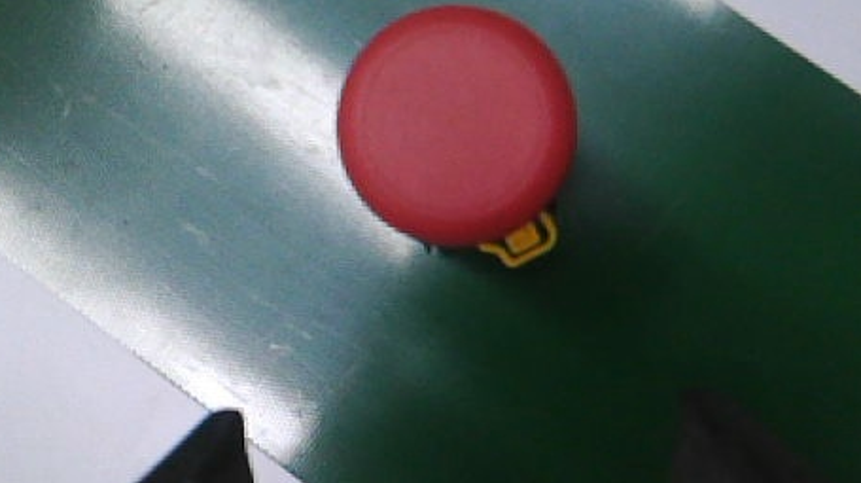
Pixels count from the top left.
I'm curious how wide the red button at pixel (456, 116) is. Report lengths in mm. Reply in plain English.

The red button at pixel (456, 116) measures 22 mm across.

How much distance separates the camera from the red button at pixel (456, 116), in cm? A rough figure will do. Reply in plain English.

The depth of the red button at pixel (456, 116) is 8 cm.

